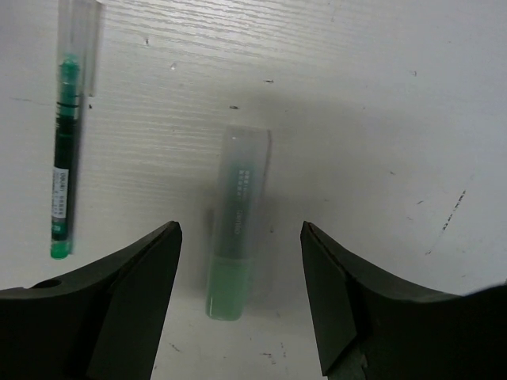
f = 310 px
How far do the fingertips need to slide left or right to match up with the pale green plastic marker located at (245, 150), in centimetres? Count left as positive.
-0.2
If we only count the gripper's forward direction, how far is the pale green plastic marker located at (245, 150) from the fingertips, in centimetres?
4.3
